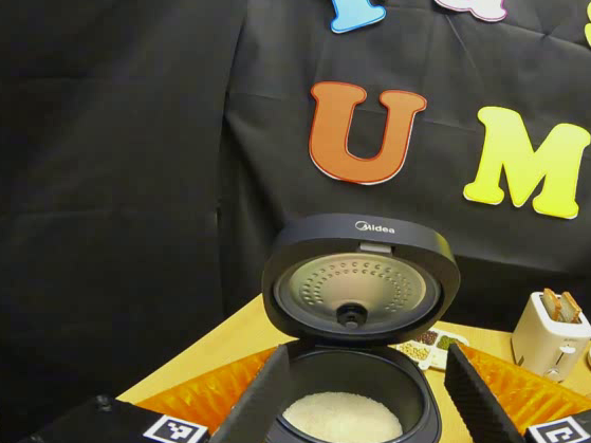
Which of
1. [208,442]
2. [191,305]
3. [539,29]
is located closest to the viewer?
[208,442]

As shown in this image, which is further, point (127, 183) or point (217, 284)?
point (217, 284)

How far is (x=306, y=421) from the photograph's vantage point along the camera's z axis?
1.275 feet

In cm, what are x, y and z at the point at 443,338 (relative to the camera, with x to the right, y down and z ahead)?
(32.0, 31.0, 67.1)

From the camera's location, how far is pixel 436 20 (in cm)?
68.1

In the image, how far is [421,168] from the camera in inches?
31.25

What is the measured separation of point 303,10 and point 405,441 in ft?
3.573

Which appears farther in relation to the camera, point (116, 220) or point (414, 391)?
point (116, 220)

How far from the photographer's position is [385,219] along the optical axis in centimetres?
30.3

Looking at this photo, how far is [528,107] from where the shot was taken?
25.85 inches

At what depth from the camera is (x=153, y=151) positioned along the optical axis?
2.640ft

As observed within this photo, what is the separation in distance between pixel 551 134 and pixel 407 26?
504 millimetres

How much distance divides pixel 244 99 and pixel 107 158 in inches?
16.33

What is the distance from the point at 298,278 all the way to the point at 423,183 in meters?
0.566

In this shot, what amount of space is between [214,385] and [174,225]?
853 mm

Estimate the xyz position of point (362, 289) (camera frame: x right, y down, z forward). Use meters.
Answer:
(0.074, 0.089, 0.375)

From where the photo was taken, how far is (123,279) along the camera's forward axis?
0.832m

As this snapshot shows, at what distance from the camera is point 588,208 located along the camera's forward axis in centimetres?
64.9

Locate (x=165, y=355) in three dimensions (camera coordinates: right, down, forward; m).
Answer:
(-0.449, 0.484, 0.968)

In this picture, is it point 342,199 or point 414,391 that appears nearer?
point 414,391

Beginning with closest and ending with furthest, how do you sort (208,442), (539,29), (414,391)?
(208,442) → (414,391) → (539,29)

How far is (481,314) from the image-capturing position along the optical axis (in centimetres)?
82.4

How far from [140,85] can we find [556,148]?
3.522ft
